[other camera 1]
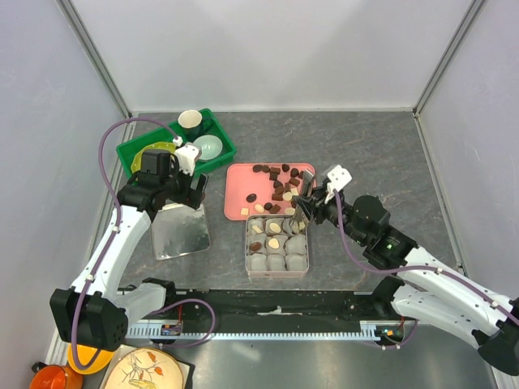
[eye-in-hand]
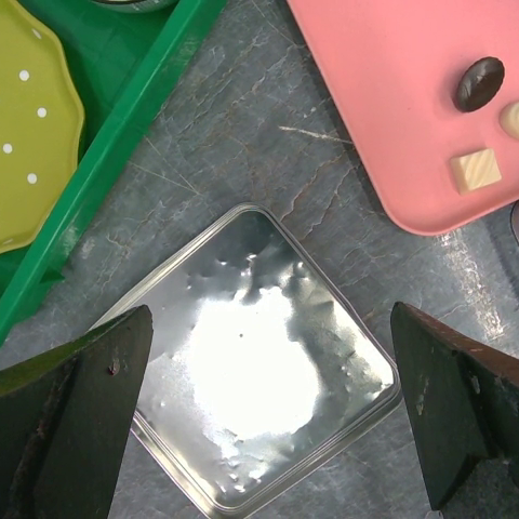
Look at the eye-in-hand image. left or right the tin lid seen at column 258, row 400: left
